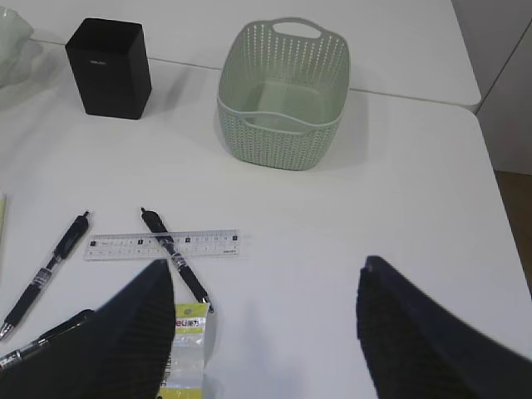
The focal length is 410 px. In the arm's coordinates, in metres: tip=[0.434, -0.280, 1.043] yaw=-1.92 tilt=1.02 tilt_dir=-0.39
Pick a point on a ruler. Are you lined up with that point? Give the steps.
Ruler: pixel (213, 243)
Going straight down, the gripper lands at: (237, 397)
Gap right in the image ≈ -0.029 m
Gap up in the image ≈ 0.150 m
Image right, in the arm's axes = (cos(yaw), sin(yaw)) = (cos(-1.92), sin(-1.92)) = (-0.342, -0.940)
Image up, in the arm's axes = (-sin(yaw), cos(yaw)) = (0.940, -0.342)
Move = gap right × image right + gap up × image up = -0.029 × (-0.342, -0.940) + 0.150 × (0.940, -0.342) = (0.151, -0.024) m
New position = tip + move = (0.434, -0.280) + (0.151, -0.024) = (0.585, -0.304) m
Distance to move = √(0.151² + (-0.024)²) = 0.153 m
Lined up (within 0.02 m)? 0.153 ≥ 0.02, so no
